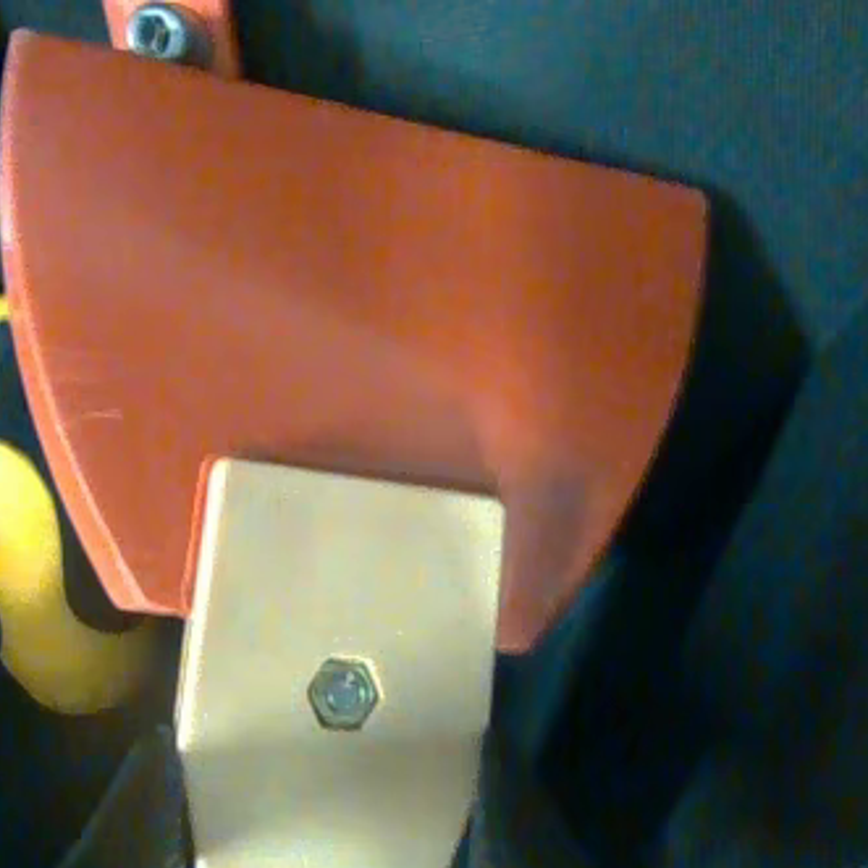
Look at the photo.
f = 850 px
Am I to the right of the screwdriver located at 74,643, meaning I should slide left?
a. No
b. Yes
b
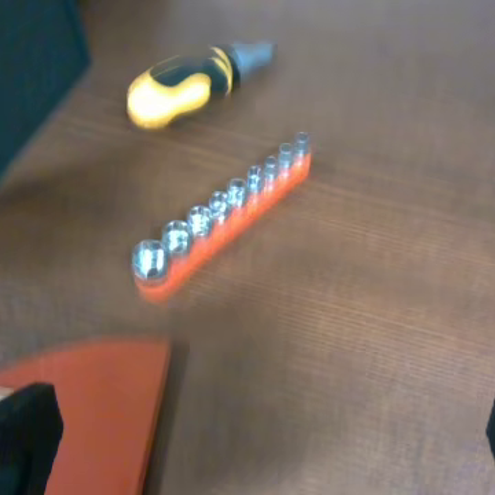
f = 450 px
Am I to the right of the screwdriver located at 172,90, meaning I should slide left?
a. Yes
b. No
a
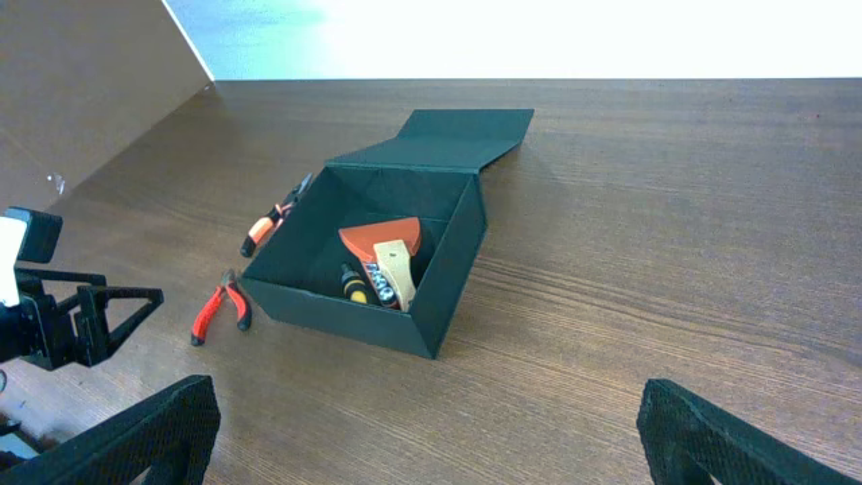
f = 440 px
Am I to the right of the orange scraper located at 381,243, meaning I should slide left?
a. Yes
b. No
a
